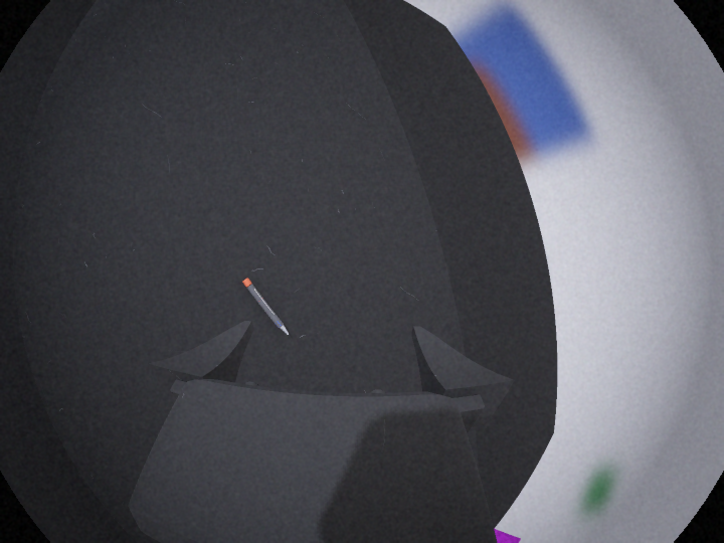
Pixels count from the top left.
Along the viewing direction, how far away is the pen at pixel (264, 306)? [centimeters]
Roughly 28.0cm.

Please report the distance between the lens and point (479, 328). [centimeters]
Roughly 203.6cm.

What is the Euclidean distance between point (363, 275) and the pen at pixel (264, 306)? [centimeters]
Roughly 15.1cm.

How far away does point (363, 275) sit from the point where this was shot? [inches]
Roughly 14.7in.

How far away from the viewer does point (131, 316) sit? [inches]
Roughly 7.7in.

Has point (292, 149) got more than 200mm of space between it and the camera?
Yes.

